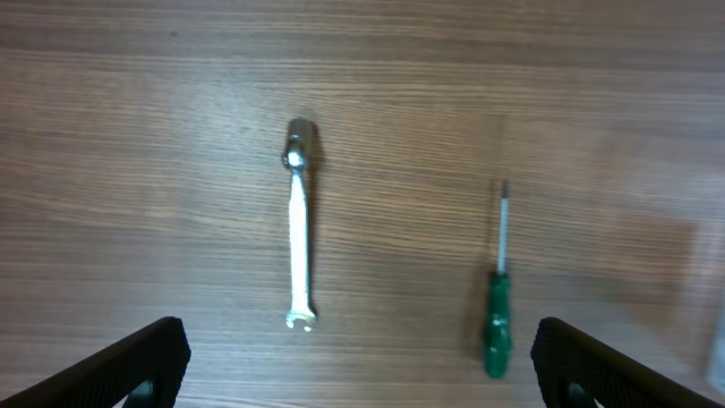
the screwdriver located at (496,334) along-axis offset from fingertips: 11.3cm.
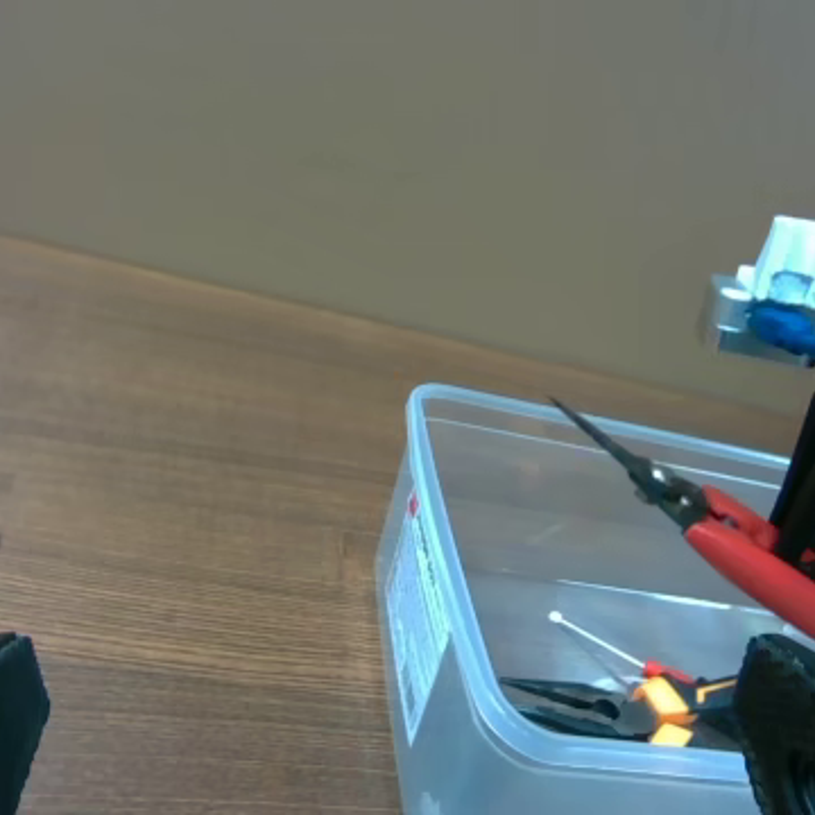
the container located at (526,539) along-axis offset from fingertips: 24.4cm.
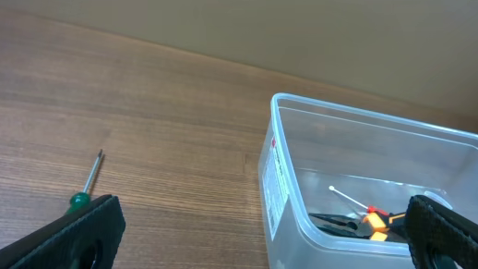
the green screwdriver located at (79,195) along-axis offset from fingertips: 12.5cm.
